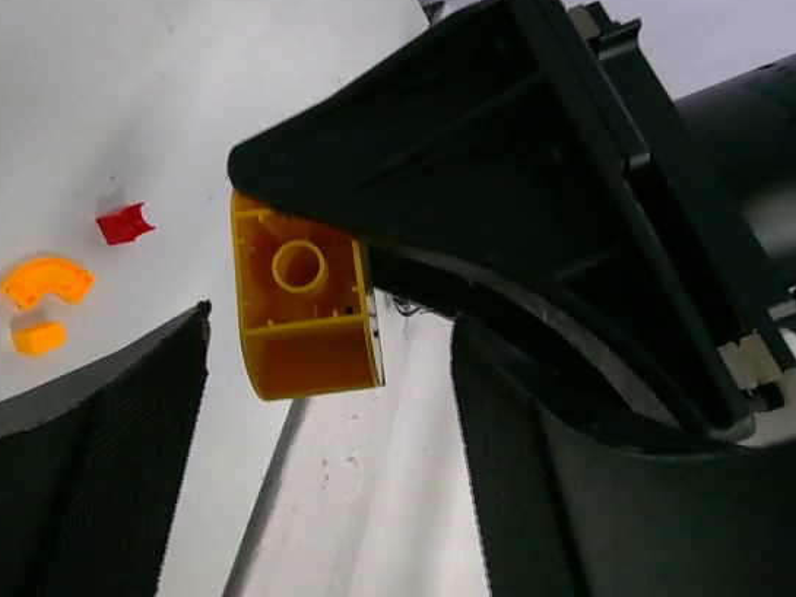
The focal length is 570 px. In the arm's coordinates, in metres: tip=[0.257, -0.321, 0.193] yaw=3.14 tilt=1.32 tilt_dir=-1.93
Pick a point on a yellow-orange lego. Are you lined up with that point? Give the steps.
Yellow-orange lego: pixel (308, 326)
Where the gripper would land if lowered vertically: (327, 318)
Error right in the picture ≈ -0.012 m
Error up in the picture ≈ -0.003 m
Picture right, in the arm's axes = (cos(yaw), sin(yaw)) = (cos(3.14), sin(3.14)) = (-1.000, 0.002)
Picture up, in the arm's axes = (-sin(yaw), cos(yaw)) = (-0.002, -1.000)
Move = error right × picture right + error up × picture up = -0.012 × (-1.000, 0.002) + (-0.003) × (-0.002, -1.000) = (0.012, 0.003) m
Goal = tip + move = (0.257, -0.321) + (0.012, 0.003) = (0.269, -0.318) m
Length of the move = √(0.012² + 0.003²) = 0.012 m
Lined up (within 0.02 m)? 0.012 < 0.02, so yes
